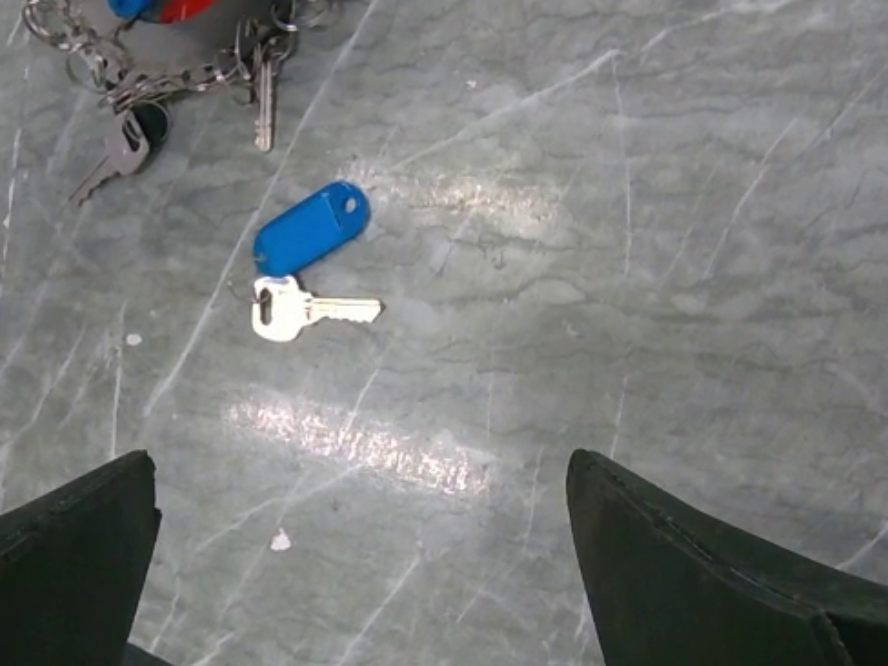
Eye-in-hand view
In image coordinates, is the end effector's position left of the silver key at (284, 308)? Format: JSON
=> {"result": false}
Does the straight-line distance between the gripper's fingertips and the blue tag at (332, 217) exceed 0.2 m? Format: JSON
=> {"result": false}
